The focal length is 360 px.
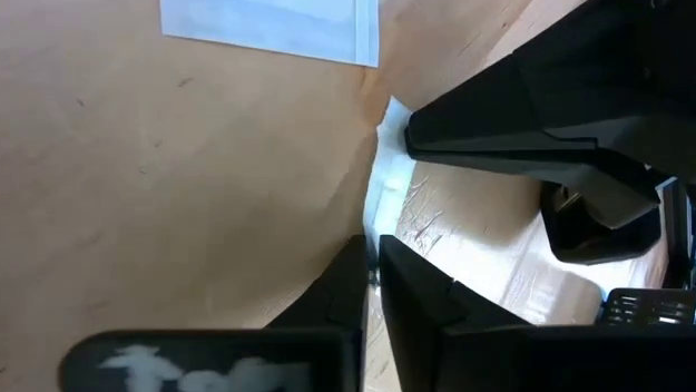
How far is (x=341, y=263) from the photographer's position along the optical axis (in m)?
0.08

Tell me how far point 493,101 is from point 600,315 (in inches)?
10.03

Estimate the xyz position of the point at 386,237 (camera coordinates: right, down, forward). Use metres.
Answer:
(0.011, 0.012, 0.104)

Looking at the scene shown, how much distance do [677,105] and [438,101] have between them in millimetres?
57

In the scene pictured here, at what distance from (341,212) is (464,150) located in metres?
0.04

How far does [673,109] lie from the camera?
0.09 m

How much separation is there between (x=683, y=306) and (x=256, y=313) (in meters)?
0.32

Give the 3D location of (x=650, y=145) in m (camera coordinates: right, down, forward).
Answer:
(0.080, -0.013, 0.095)

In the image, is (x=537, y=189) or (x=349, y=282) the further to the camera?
(x=537, y=189)

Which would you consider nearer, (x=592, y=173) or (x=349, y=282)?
(x=349, y=282)

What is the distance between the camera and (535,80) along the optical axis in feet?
0.33

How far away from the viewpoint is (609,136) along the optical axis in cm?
9.5

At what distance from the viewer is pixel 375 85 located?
10.4 cm

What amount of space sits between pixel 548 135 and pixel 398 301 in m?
0.06

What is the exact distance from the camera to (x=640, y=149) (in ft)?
0.32

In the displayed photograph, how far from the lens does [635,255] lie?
15.8 centimetres

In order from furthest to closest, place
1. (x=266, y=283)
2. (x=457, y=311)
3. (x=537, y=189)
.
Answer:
1. (x=537, y=189)
2. (x=266, y=283)
3. (x=457, y=311)

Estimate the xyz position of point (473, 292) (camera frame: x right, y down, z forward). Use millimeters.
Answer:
(24, 19, 70)

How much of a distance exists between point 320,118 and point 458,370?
6.6cm

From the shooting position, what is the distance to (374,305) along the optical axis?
10.8 centimetres

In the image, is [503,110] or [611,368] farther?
[503,110]

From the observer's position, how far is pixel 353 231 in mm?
105

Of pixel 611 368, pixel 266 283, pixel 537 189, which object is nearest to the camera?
pixel 611 368
